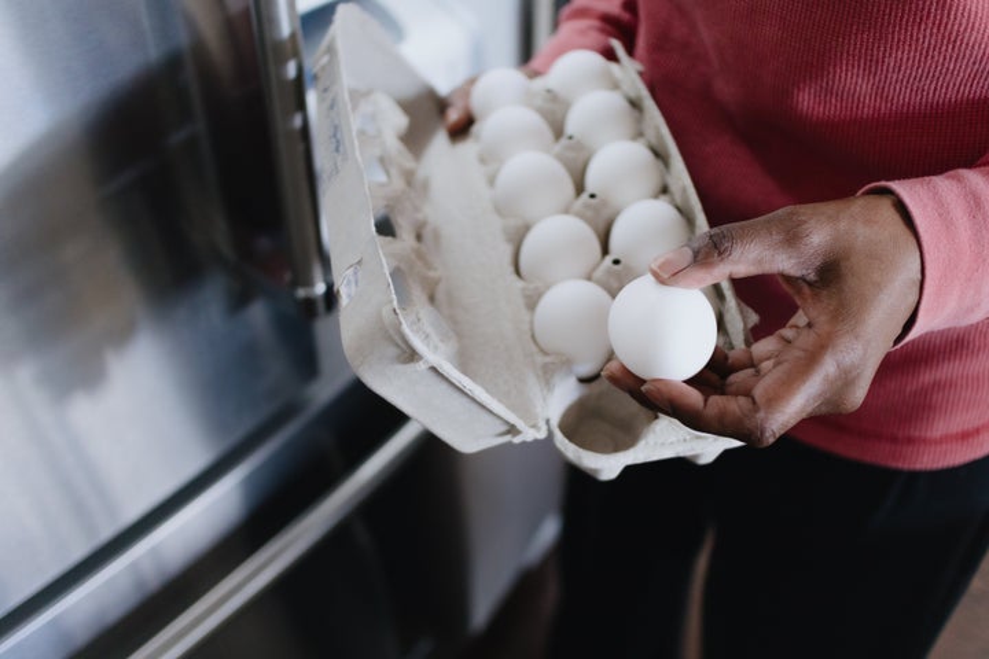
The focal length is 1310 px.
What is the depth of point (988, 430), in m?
0.633
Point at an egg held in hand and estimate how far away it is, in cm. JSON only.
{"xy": [662, 330], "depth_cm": 52.2}
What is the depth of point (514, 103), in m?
0.708
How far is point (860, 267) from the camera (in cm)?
50.3
